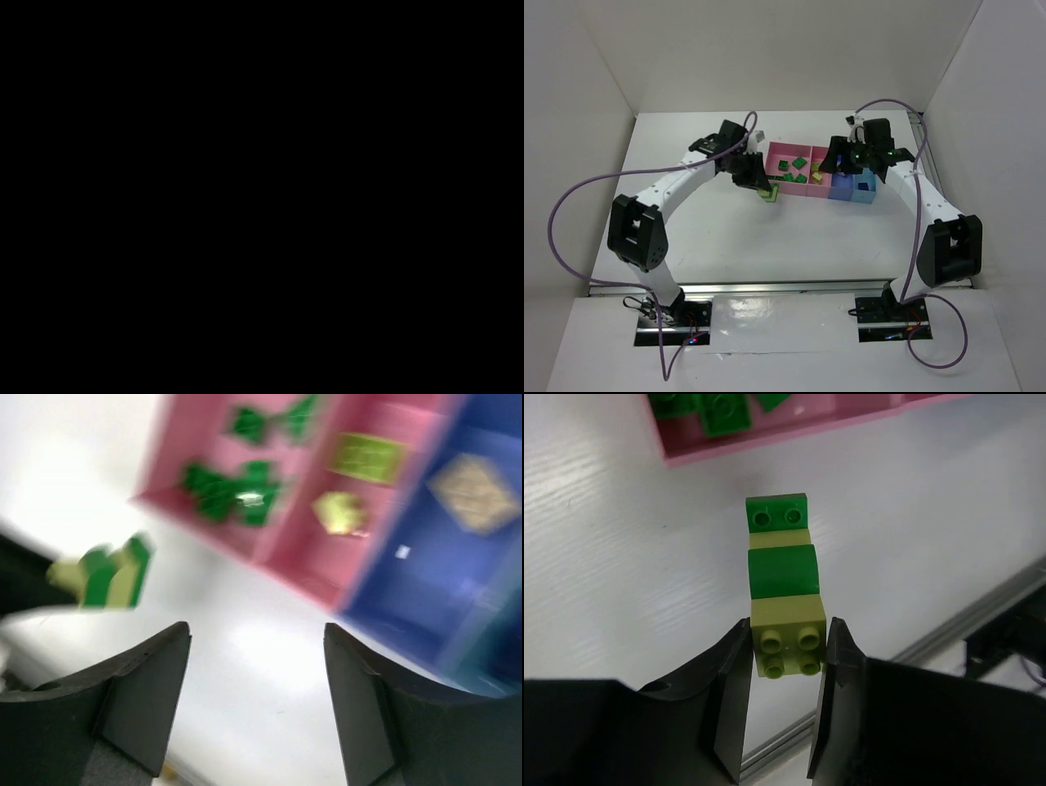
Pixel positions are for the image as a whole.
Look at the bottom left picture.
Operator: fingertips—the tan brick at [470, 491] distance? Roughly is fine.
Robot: 20 cm.
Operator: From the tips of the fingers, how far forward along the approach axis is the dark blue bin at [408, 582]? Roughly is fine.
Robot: 10 cm.
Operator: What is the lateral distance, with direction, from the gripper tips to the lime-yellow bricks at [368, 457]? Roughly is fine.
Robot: Right: 9 cm.
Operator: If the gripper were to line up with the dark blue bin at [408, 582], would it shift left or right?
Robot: Right.
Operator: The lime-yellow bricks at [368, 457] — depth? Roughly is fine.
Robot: 26 cm.
